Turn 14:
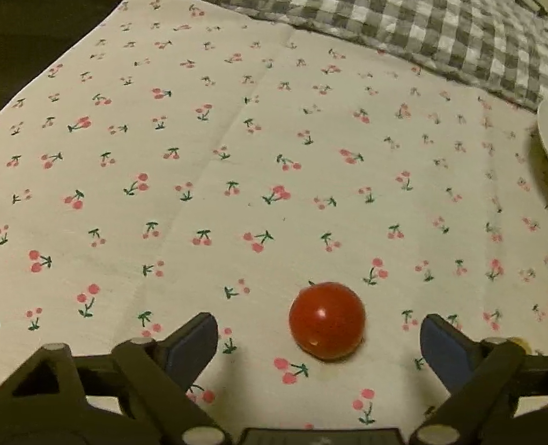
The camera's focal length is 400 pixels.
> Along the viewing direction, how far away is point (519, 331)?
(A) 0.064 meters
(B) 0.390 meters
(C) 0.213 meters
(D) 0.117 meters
C
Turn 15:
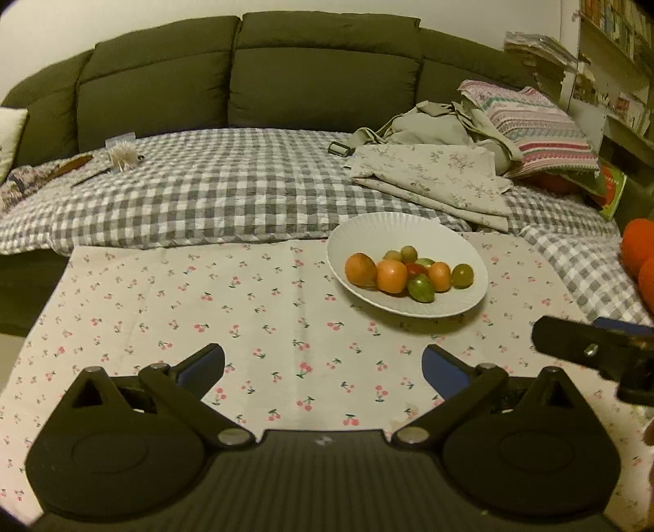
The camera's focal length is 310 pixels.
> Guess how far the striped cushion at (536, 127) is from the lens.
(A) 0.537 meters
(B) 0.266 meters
A
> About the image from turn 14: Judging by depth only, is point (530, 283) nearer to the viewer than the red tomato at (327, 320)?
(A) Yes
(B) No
B
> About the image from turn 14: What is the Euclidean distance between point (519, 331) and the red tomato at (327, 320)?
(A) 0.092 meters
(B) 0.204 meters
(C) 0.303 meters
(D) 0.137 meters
D
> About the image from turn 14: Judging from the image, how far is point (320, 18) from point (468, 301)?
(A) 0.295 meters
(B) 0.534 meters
A
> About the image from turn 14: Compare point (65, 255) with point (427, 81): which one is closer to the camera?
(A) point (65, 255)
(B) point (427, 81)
A
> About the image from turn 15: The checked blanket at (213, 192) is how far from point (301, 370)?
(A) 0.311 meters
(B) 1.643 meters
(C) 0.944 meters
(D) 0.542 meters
A
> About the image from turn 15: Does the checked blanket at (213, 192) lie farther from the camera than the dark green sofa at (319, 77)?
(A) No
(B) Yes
A
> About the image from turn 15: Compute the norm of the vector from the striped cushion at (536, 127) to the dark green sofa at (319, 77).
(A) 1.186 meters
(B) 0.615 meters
B
